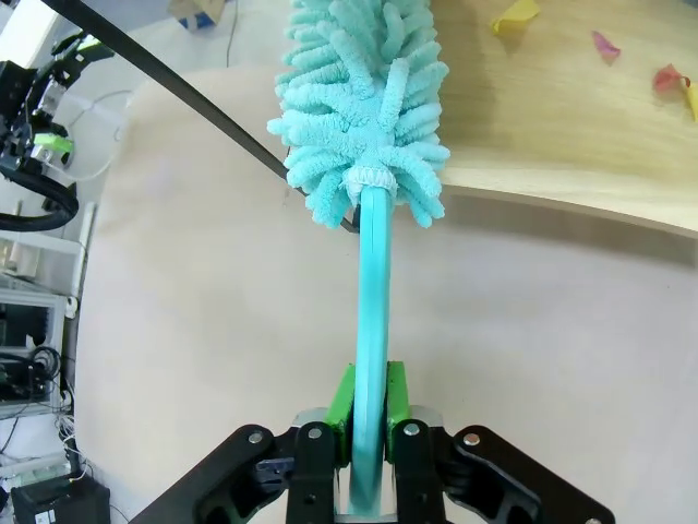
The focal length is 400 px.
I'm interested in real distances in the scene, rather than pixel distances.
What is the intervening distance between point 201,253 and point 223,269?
0.133 ft

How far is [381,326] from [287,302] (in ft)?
0.994

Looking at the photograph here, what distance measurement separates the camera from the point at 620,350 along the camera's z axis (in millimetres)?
286

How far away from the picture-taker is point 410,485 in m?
0.081

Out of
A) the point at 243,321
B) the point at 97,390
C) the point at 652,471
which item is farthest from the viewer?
the point at 97,390

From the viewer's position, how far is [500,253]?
34.0 centimetres

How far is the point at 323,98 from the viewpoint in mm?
130

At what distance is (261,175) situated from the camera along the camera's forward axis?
1.462 feet

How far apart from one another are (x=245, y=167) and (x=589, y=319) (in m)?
0.401

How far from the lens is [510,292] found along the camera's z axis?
33.2 cm

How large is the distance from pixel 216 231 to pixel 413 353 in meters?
0.269

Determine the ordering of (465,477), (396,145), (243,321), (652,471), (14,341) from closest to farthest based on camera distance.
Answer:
(465,477), (396,145), (652,471), (243,321), (14,341)

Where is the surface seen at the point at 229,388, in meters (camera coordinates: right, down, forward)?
(-0.125, 0.131, 0.433)

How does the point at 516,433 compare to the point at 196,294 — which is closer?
the point at 516,433

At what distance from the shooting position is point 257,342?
0.424 meters

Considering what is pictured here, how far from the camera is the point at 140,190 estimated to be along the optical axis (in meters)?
0.524

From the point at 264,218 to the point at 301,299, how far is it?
102mm

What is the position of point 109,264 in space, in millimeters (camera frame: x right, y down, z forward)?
(-346, -13, 536)

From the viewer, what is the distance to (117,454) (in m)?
0.509

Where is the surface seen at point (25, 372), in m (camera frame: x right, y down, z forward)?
(-1.580, 0.502, 1.522)

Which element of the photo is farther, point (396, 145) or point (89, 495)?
point (89, 495)

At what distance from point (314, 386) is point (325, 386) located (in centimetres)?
1.2

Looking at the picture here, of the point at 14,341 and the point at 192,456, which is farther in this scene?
the point at 14,341
